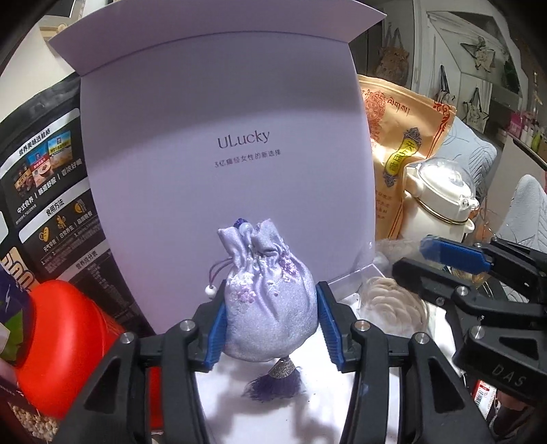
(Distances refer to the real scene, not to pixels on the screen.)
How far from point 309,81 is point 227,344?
6.98 inches

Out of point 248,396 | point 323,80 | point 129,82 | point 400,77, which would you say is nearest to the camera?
point 129,82

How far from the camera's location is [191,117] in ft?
0.362

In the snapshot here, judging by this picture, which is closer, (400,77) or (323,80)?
(323,80)

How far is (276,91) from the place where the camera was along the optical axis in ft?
0.398

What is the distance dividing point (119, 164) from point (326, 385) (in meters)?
0.252

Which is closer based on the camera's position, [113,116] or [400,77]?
[113,116]

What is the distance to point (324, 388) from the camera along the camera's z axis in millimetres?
158

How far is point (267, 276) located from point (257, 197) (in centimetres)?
6.4

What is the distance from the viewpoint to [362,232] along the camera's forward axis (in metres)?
0.183

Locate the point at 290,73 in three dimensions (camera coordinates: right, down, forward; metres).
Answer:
(0.013, -0.114, 0.120)

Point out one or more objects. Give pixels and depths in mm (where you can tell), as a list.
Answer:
- black food bag [44,191]
- open lilac box [226,136]: 121 mm
- lilac drawstring pouch [268,297]: 89 mm
- red container [65,345]

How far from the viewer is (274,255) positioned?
0.099m

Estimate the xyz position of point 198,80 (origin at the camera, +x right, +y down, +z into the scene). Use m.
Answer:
(-0.047, -0.097, 0.103)

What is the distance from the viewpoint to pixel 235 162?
128 mm

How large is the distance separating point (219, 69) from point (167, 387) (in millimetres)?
165

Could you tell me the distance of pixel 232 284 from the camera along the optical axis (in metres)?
0.091

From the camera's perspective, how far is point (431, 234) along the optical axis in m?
0.172
